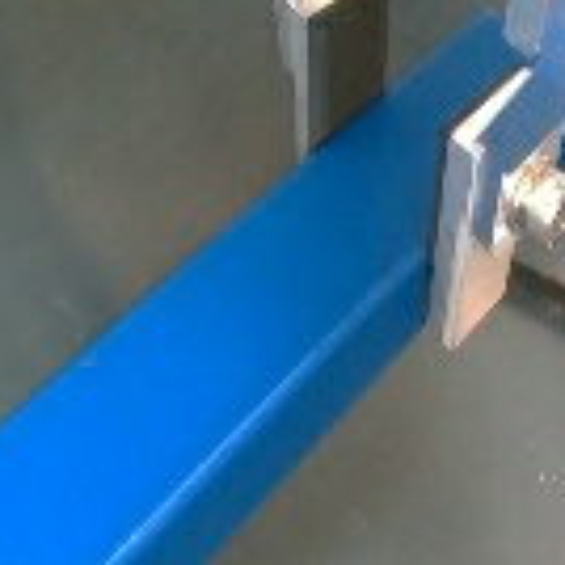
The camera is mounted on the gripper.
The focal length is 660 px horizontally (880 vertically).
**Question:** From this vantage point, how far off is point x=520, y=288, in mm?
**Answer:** ~245 mm.

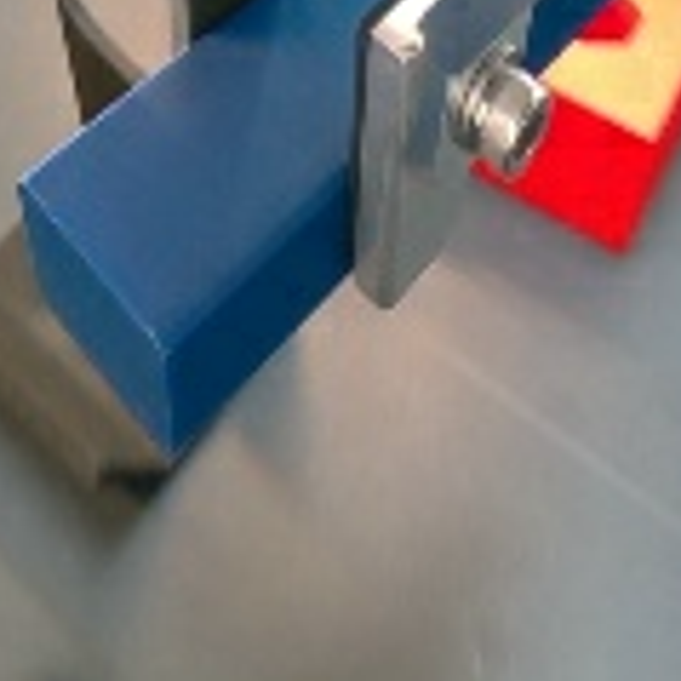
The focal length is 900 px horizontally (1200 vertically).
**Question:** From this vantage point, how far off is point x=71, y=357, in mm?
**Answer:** ~348 mm.

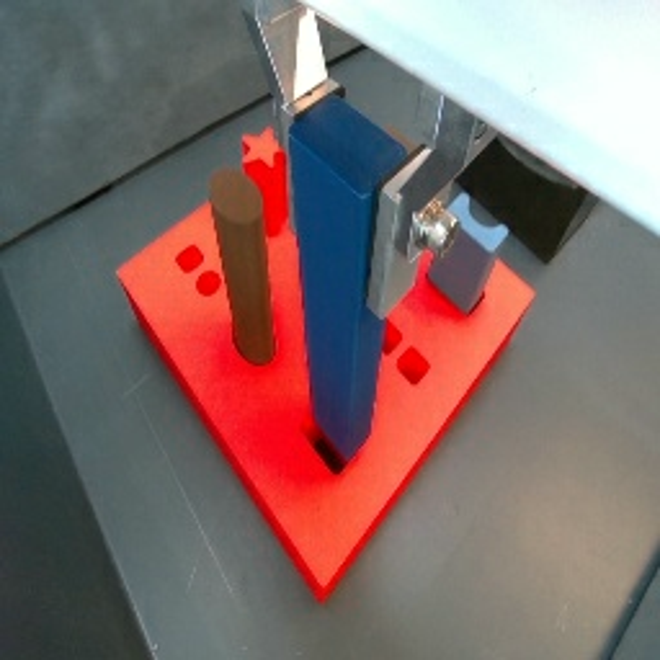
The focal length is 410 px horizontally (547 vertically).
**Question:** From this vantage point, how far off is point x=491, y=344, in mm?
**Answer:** ~291 mm.

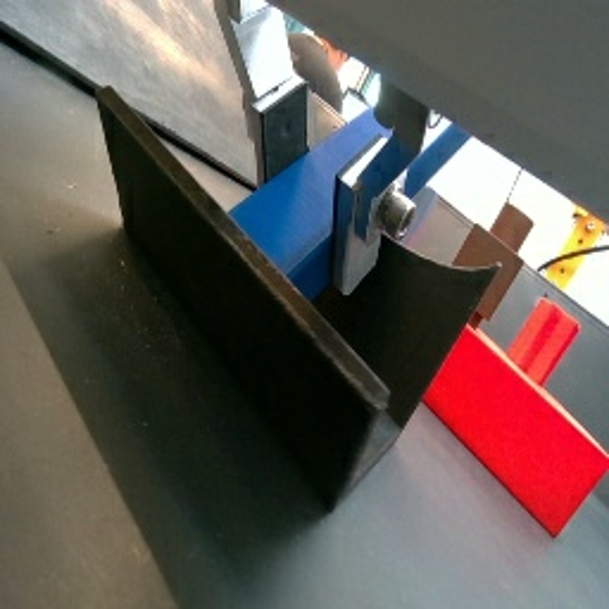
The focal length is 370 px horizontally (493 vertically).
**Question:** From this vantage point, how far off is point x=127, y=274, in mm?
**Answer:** ~130 mm.

